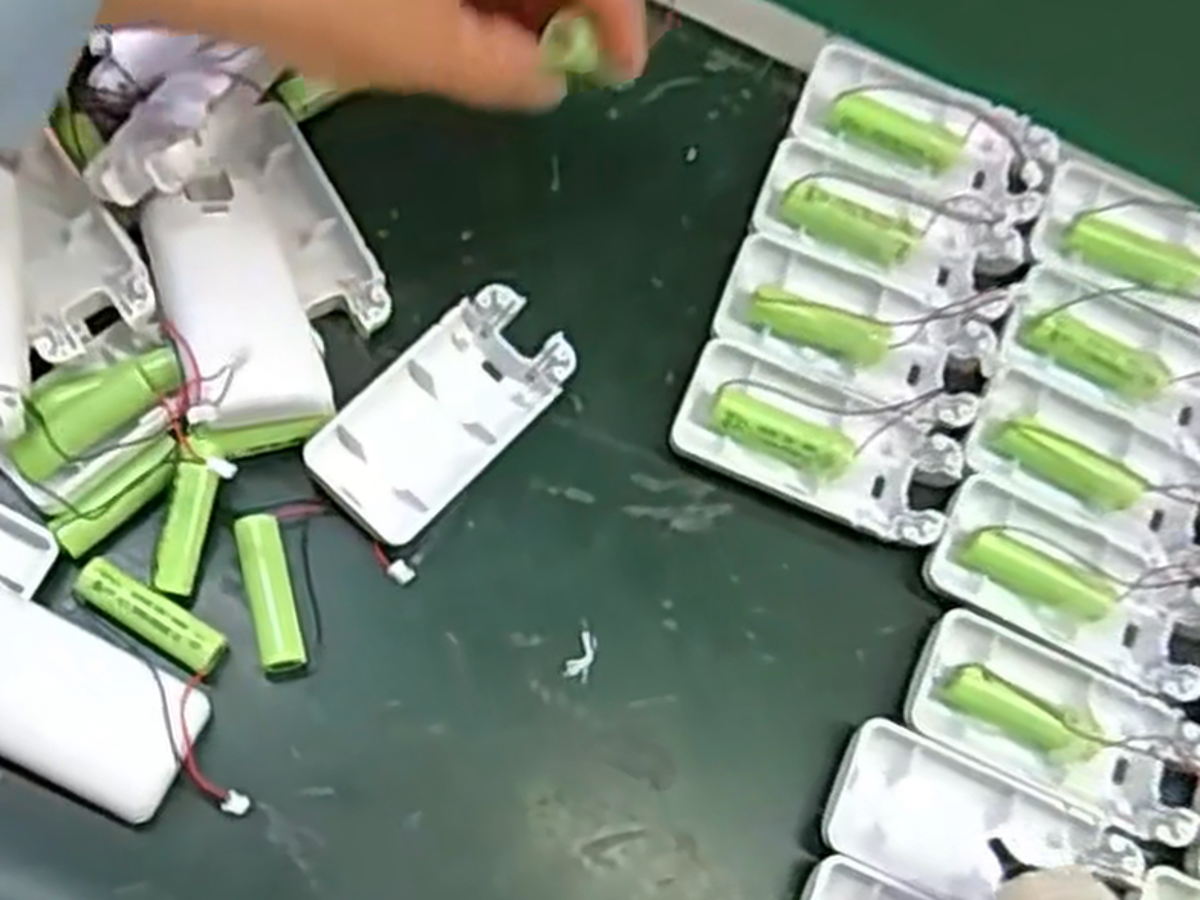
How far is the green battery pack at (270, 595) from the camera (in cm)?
38.0
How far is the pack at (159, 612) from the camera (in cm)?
37.6
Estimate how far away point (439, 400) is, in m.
0.393
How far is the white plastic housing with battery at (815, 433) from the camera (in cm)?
40.9
